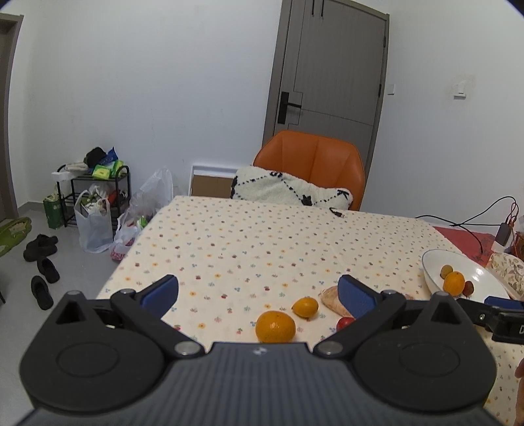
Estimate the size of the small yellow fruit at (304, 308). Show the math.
Real size: about 2.6 cm
Opposite edges: (299, 317), (312, 297)
Size in the image = sqrt((312 - 299)^2 + (317 - 297)^2) = 24 px
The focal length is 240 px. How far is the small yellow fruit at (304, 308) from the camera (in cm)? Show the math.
Distance from the camera = focal length * real size / size in the image = 240 * 2.6 / 24 = 26.0 cm
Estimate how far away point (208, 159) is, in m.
1.689
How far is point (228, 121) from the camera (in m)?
1.592
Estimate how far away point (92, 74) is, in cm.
130.3
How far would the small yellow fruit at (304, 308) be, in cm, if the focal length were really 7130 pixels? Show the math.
Distance from the camera = focal length * real size / size in the image = 7130 * 2.6 / 24 = 772.4 cm
